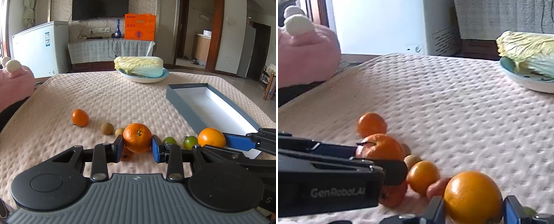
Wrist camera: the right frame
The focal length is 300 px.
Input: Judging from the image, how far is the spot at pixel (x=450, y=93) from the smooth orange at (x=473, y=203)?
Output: 382 millimetres
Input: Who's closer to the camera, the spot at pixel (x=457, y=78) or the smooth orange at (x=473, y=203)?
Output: the smooth orange at (x=473, y=203)
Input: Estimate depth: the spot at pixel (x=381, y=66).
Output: 687 millimetres
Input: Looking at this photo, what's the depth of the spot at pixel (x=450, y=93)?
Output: 506 millimetres
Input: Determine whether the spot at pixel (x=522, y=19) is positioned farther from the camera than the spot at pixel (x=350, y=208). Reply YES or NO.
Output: YES
